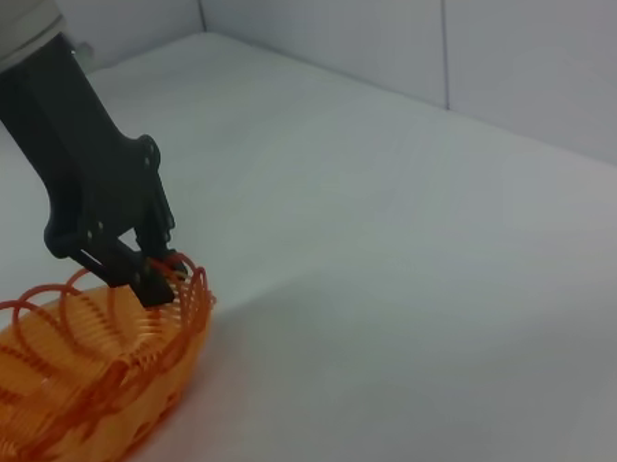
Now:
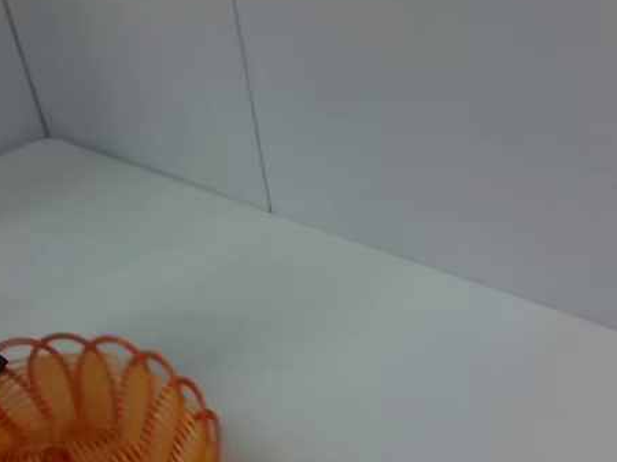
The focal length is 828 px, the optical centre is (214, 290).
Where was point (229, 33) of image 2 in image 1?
out of view
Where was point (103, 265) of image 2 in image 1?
[267, 157]
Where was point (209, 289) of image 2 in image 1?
[380, 185]
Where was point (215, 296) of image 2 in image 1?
[388, 192]
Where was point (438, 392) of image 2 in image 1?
out of view
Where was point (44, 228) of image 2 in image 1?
[205, 119]
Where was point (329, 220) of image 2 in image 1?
[518, 118]
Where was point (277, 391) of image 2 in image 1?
[458, 288]
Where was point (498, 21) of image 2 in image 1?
out of view
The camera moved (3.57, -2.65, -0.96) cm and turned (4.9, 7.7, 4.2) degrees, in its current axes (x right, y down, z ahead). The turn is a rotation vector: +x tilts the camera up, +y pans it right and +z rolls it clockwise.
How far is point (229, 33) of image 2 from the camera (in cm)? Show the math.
Same point in image 1: out of view, so can't triangulate
Estimated depth ≈ 59.8 cm
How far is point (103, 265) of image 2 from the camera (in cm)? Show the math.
Same point in image 1: (267, 157)
Lens distortion: small
Without the rotation = (267, 157) rotated by (-4.9, -7.7, -4.2) degrees = (148, 229)
Shift in x = 148 - 103 = 45 px
Pixels from centre = 148 - 214 = -66 px
Depth = (focal length × move right - pixels from centre × move ahead) / shift = (828 × 3.57 - (-66) × (-0.96)) / 45 = (2955.96 - 63.36) / 45 = 2892.6 / 45 = 64.3 cm
